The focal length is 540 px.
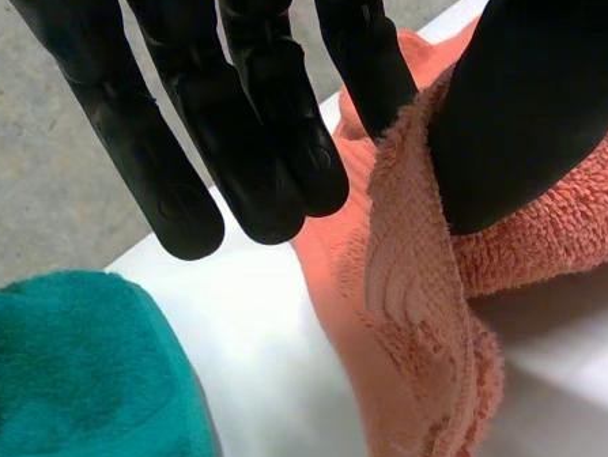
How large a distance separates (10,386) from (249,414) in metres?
0.096

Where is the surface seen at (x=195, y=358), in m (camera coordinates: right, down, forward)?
(-0.056, 0.067, 0.276)

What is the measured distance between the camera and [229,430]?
0.679ft

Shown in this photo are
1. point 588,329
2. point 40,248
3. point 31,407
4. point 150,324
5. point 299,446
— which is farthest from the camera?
point 40,248

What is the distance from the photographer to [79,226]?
0.600 meters

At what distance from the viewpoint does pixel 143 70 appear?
604mm

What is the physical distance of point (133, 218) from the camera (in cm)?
62.0

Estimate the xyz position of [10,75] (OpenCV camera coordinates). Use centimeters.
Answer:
(-29.5, -15.4, 55.6)

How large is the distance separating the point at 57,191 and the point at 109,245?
3.11 inches

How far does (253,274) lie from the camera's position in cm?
32.4

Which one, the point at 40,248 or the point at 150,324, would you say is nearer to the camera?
the point at 150,324

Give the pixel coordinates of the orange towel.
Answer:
[419,314]

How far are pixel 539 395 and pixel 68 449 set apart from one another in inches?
6.68

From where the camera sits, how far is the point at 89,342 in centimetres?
24.0

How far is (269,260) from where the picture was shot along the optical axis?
32.5 cm

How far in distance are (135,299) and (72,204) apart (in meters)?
0.380

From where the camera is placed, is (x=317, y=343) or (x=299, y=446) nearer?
(x=299, y=446)

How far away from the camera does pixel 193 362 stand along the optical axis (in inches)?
10.71
